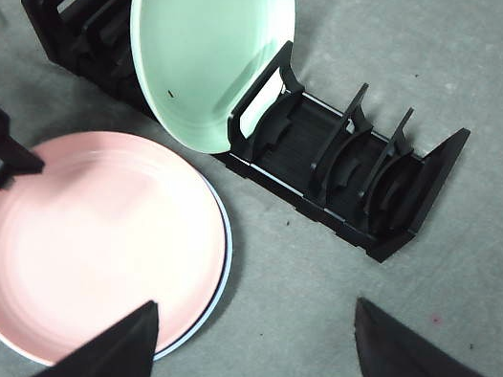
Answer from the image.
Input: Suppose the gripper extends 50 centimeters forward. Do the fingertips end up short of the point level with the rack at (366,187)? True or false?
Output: false
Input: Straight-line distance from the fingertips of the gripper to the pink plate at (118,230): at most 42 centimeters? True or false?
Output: true
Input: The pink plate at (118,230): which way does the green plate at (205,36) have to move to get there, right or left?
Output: left
